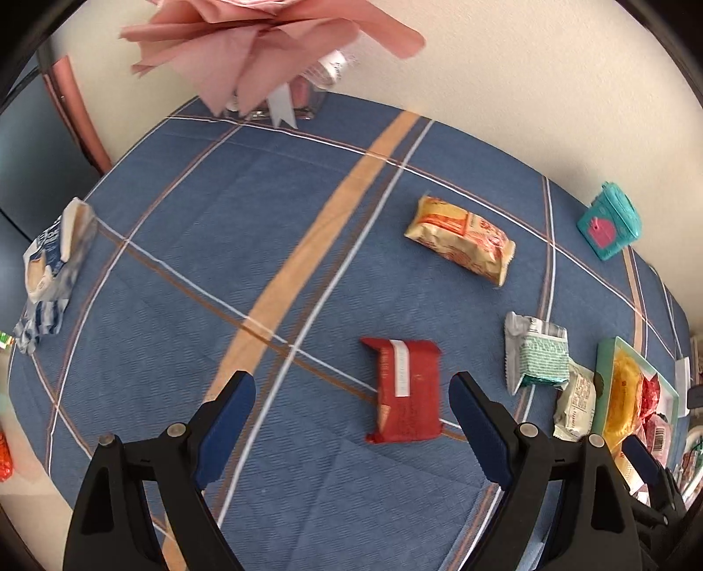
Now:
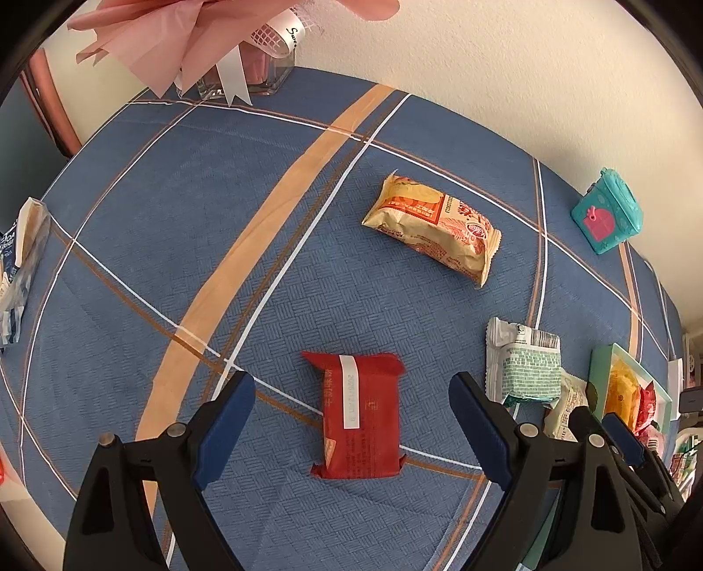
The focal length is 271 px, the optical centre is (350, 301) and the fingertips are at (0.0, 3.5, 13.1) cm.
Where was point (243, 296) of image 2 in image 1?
[306, 292]
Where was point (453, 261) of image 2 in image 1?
[476, 266]
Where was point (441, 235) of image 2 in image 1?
[467, 245]
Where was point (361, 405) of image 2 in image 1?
[410, 377]
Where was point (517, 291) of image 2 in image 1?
[529, 292]
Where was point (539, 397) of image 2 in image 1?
[551, 377]
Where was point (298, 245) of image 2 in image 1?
[350, 252]
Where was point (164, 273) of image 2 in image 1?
[228, 272]
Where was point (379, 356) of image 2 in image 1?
[421, 341]
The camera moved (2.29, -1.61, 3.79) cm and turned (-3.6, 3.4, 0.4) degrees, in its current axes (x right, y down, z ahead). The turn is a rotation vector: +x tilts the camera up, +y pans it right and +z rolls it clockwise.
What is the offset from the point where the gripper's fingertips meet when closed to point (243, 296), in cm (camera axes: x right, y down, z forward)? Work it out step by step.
Same point in image 1: (306, 292)
Lens distortion: too large to triangulate
Depth ≈ 16.7 cm
Right of the camera ≈ -7.0 cm
Down from the camera ≈ -0.4 cm
Offset = (right, down, depth) − fingertips = (-7.0, -0.4, 16.7) − (0.0, 3.5, 13.1) = (-7.0, -3.9, 3.6) cm
If I closed now, would that point be between the fingertips? no
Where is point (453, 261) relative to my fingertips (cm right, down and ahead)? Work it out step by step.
Same point in image 1: (476, 266)
Lens distortion: too large to triangulate
Depth ≈ 17.6 cm
Right of the camera ≈ 7.1 cm
Down from the camera ≈ -2.8 cm
Offset = (right, down, depth) − fingertips = (7.1, -2.8, 17.6) − (0.0, 3.5, 13.1) = (7.1, -6.3, 4.5) cm
If I closed now, would that point be between the fingertips? no
